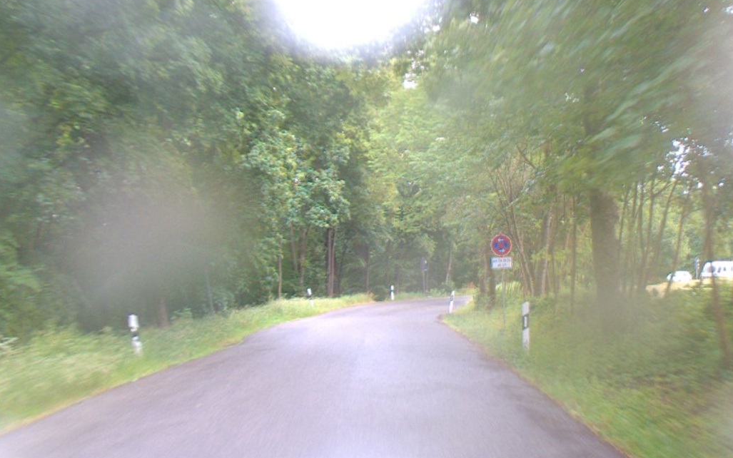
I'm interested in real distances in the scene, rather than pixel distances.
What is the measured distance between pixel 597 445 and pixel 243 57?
83.4 feet

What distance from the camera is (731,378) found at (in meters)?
14.3

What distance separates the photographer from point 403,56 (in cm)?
1893

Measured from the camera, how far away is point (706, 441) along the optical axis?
1088 cm

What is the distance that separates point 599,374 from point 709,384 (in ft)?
12.0

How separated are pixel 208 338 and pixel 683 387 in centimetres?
1435

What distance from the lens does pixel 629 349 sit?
19.1 meters

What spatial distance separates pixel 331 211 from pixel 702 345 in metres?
53.9

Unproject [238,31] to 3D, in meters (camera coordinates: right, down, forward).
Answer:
(-3.46, -5.06, 31.19)

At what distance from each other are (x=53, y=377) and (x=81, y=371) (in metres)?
0.64

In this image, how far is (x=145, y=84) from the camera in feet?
101

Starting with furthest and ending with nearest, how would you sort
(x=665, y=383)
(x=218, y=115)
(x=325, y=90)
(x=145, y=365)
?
1. (x=325, y=90)
2. (x=218, y=115)
3. (x=145, y=365)
4. (x=665, y=383)

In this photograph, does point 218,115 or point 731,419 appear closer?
point 731,419

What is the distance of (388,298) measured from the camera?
79.0m

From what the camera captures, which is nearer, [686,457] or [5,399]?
[686,457]

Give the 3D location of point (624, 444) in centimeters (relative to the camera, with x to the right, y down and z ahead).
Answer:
(241, 192, 1075)

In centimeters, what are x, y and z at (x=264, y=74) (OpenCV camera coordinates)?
(-273, -395, 3108)

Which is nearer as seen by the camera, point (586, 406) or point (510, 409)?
point (510, 409)

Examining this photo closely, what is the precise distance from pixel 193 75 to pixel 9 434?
1604cm

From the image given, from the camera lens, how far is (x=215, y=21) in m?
29.2

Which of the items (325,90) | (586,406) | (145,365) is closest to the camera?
(586,406)

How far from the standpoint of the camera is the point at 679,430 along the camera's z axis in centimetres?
1246

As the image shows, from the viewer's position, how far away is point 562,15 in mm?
11350
